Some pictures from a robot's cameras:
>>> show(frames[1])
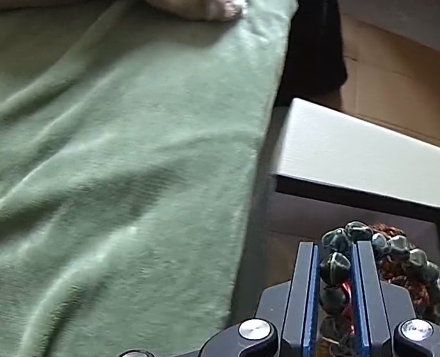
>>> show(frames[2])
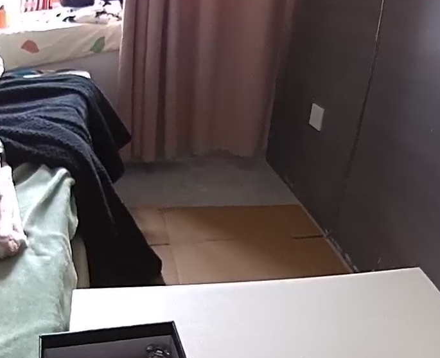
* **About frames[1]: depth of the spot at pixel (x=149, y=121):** 0.27 meters.
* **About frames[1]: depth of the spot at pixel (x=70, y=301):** 0.20 meters.
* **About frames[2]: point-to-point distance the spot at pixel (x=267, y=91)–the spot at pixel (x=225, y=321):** 1.51 meters.
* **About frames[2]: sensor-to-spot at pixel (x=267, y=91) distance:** 1.76 meters.
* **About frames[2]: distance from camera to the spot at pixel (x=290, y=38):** 1.64 meters.
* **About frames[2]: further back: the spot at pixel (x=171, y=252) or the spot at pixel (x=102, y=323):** The spot at pixel (x=171, y=252).
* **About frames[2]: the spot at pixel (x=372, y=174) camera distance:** 1.14 meters.
